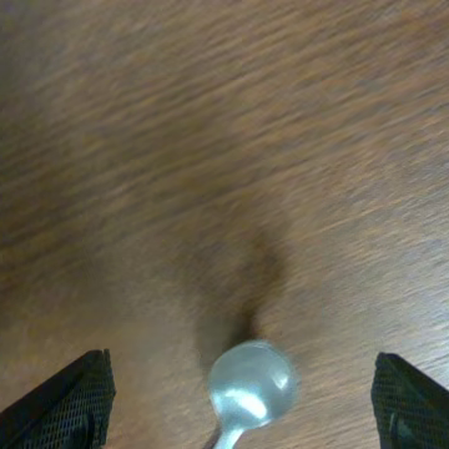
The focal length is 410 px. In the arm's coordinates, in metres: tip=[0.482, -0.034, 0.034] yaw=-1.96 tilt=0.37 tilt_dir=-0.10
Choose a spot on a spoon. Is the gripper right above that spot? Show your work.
Spoon: pixel (255, 381)
Going straight down, the gripper lands at: (252, 319)
Gap right in the image: about 0.003 m
Gap up in the image: about -0.015 m
Image right, in the arm's axes = (cos(yaw), sin(yaw)) = (cos(-1.96), sin(-1.96)) = (-0.379, -0.925)
Image up, in the arm's axes = (-sin(yaw), cos(yaw)) = (0.925, -0.379)
Move = gap right * image right + gap up * image up = 0.003 * (-0.379, -0.925) + (-0.015) * (0.925, -0.379) = (-0.015, 0.003) m
New position = tip + move = (0.482, -0.034) + (-0.015, 0.003) = (0.467, -0.031) m
Distance to move = sqrt((-0.015)^2 + 0.003^2) = 0.015 m
Lined up (within 0.02 m)? 0.015 < 0.02, so yes
